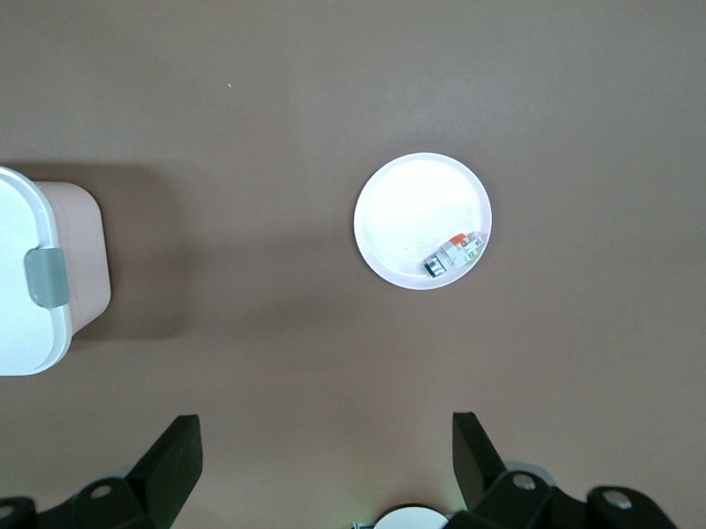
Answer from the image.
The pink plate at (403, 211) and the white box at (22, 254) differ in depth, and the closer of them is the white box.
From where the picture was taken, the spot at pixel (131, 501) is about 100 millimetres away.
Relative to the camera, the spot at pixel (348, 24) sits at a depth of 537 millimetres.
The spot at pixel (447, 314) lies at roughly 620 millimetres from the camera.
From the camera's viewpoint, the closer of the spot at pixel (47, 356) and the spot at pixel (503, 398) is the spot at pixel (47, 356).
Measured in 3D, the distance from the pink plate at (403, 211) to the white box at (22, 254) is 444 millimetres.
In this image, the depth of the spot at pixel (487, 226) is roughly 579 millimetres.
